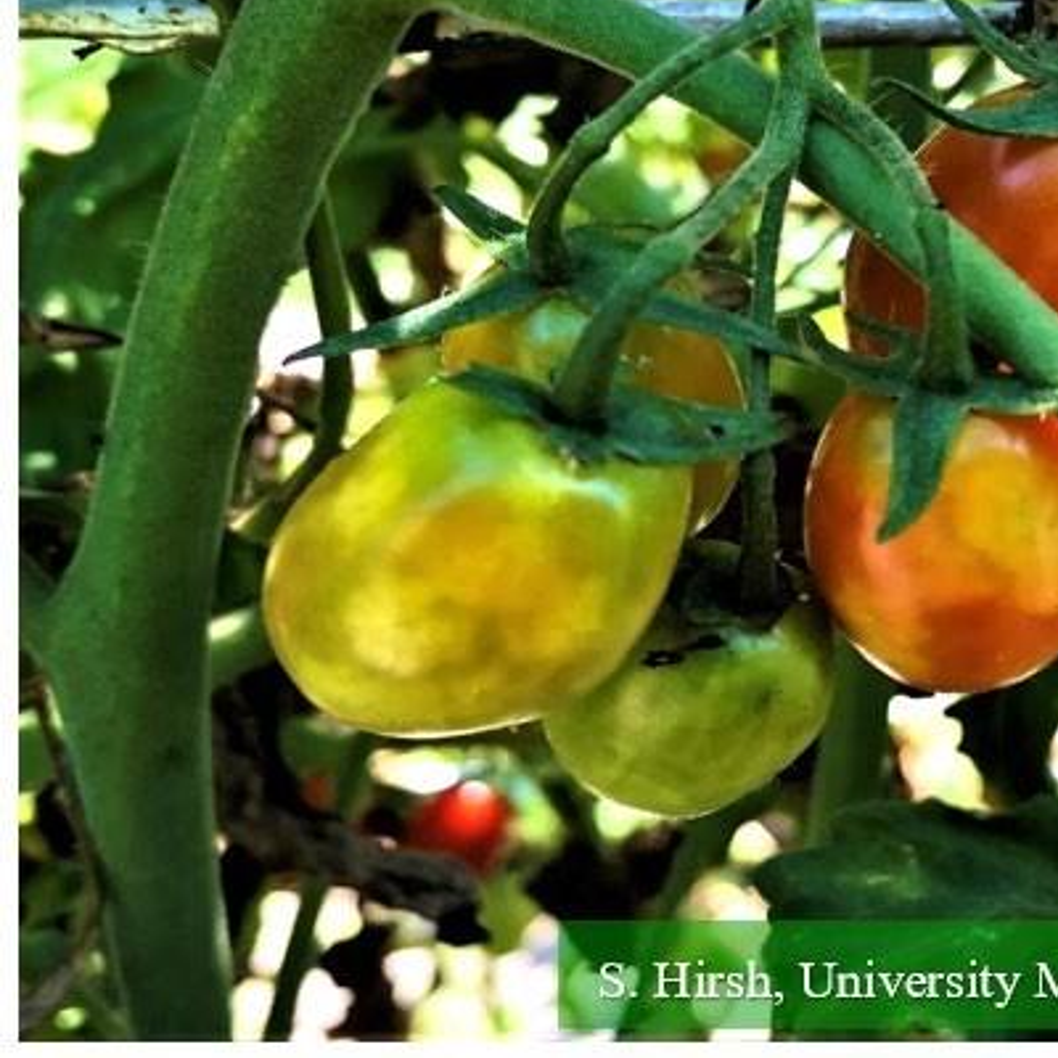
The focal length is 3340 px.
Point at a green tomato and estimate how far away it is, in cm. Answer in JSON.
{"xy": [466, 572], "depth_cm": 26.9}
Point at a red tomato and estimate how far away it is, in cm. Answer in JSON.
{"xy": [1035, 231], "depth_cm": 30.1}
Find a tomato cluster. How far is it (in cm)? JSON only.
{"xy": [599, 543], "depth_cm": 26.8}
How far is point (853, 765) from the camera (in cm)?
44.1
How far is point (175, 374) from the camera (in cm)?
32.7
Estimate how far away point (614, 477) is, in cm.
26.9
